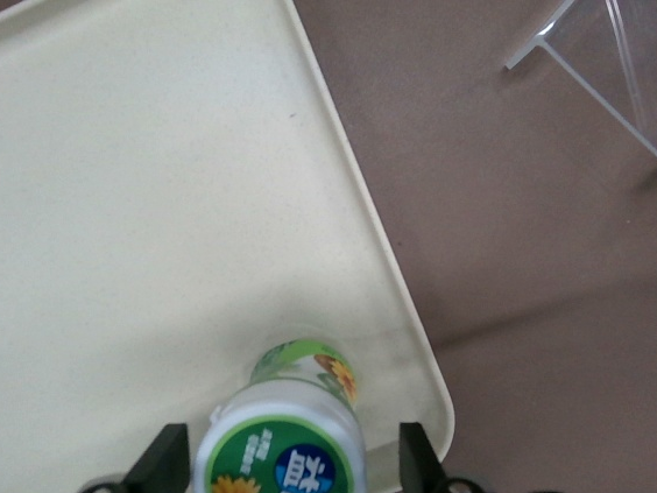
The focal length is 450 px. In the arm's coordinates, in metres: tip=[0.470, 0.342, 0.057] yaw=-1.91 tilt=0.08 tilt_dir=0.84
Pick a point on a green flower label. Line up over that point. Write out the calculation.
Green flower label: at (283, 476)
Going straight down, the gripper lands at: (297, 434)
Error right in the image ≈ -0.002 m
Error up in the image ≈ -0.004 m
Image right, in the arm's axes = (cos(yaw), sin(yaw)) = (cos(-1.91), sin(-1.91)) = (-0.333, -0.943)
Image up, in the arm's axes = (-sin(yaw), cos(yaw)) = (0.943, -0.333)
Move = error right × image right + error up × image up = -0.002 × (-0.333, -0.943) + (-0.004) × (0.943, -0.333) = (-0.003, 0.003) m
New position = tip + move = (0.470, 0.342) + (-0.003, 0.003) = (0.467, 0.345) m
Length of the move = √((-0.003)² + 0.003²) = 0.004 m
Lined up before moving (within 0.02 m)? 0.004 < 0.02, so yes
